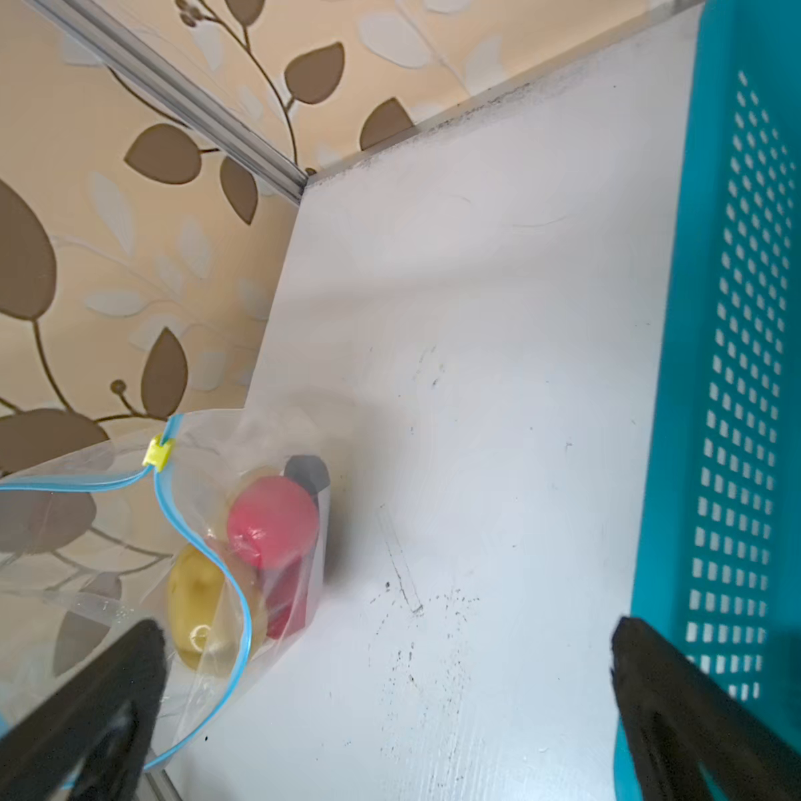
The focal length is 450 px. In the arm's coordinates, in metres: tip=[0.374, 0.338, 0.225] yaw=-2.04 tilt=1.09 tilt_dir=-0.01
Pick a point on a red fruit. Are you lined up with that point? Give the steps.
Red fruit: at (274, 518)
Going straight down, the gripper lands at: (648, 627)
Error right in the picture: about -0.199 m
Error up in the picture: about 0.065 m
Picture right, in the arm's axes = (cos(yaw), sin(yaw)) = (cos(-2.04), sin(-2.04)) = (-0.452, -0.892)
Picture up, in the arm's axes = (-sin(yaw), cos(yaw)) = (0.892, -0.452)
Move = error right * picture right + error up * picture up = -0.199 * (-0.452, -0.892) + 0.065 * (0.892, -0.452) = (0.148, 0.148) m
Target = tip + move = (0.374, 0.338) + (0.148, 0.148) = (0.522, 0.486) m
Distance to move = sqrt(0.148^2 + 0.148^2) = 0.209 m
Lined up (within 0.02 m)? 0.209 >= 0.02, so no
